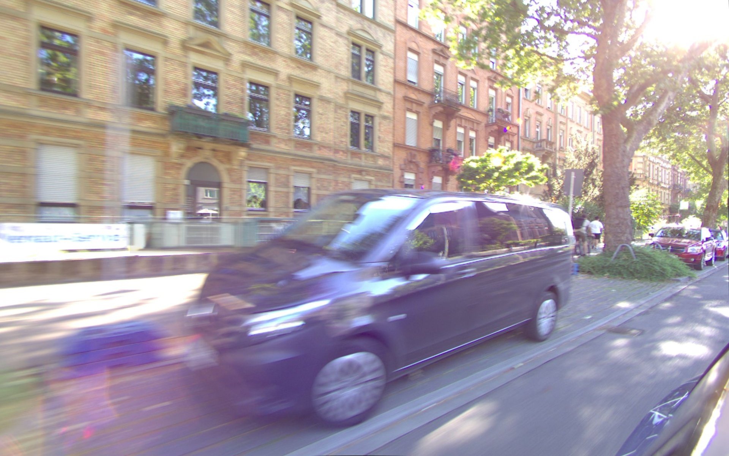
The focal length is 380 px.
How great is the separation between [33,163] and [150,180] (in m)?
3.25

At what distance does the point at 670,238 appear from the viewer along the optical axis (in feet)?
46.5

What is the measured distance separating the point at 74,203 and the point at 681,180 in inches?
3534

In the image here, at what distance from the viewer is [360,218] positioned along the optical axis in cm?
497

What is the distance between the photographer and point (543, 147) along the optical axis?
33.0m

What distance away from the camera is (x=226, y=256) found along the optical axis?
11.7 ft

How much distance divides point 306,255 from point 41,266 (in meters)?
6.91

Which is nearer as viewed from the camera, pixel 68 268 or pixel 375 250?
pixel 375 250

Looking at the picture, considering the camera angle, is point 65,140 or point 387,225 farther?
point 65,140

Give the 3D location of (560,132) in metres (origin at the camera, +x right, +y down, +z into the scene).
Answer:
(19.56, -8.55, 36.62)

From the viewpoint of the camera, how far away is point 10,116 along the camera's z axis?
11.1 meters

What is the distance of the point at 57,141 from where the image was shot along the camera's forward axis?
11992 mm

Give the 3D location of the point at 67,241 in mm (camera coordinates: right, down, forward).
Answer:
(-5832, 337, 7514)

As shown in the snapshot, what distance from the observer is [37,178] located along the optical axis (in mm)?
11806

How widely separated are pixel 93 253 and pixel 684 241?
18.6m

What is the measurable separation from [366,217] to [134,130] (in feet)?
38.7

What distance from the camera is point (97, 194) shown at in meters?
12.7

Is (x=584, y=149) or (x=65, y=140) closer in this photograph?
(x=65, y=140)

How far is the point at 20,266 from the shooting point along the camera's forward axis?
696cm

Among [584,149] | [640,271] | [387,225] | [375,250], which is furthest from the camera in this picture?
[584,149]

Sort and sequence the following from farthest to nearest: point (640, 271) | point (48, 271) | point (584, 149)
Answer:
point (584, 149) → point (640, 271) → point (48, 271)

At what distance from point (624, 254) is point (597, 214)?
1677cm

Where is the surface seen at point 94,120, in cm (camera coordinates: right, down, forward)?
(-885, -331, 1258)
